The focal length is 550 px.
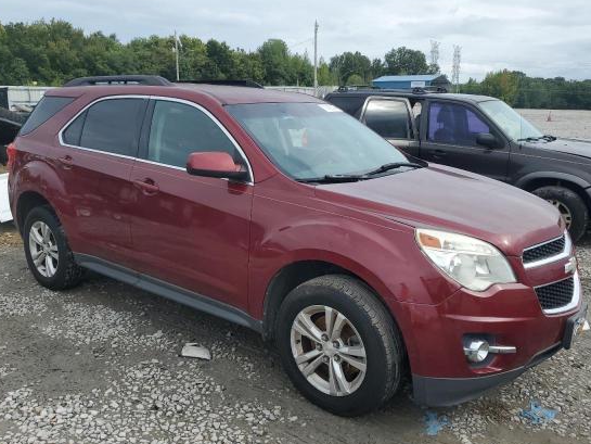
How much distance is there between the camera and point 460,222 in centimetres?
286

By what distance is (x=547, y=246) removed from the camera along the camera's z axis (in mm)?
3022

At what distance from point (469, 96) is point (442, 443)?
5.67 m

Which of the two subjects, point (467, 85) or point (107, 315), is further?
point (467, 85)

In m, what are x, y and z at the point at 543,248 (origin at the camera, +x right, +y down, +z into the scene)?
(1.36, 0.14, 2.99)

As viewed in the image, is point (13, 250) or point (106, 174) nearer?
point (106, 174)

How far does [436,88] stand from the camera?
8.80m

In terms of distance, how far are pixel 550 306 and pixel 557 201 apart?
409 cm

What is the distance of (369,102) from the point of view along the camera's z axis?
25.6ft

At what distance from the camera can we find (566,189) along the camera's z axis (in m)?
6.53

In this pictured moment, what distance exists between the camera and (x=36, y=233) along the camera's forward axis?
194 inches

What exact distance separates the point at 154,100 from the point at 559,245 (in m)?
2.89

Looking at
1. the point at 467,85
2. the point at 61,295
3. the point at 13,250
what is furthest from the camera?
the point at 467,85

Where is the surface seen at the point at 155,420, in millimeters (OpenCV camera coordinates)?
(-786, 1116, 3071)

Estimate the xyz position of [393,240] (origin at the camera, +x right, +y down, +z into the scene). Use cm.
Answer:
(50, 9, 280)

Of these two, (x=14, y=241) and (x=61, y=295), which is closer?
(x=61, y=295)

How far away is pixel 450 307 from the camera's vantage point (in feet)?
8.67

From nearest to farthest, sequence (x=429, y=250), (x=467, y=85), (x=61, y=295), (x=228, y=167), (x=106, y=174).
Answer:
(x=429, y=250) < (x=228, y=167) < (x=106, y=174) < (x=61, y=295) < (x=467, y=85)

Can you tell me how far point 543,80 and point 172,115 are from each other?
77.6 meters

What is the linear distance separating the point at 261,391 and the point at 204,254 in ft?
3.07

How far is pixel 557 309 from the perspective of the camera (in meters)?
2.92

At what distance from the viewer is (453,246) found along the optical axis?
2.74 meters

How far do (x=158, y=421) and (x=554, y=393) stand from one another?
7.91 feet
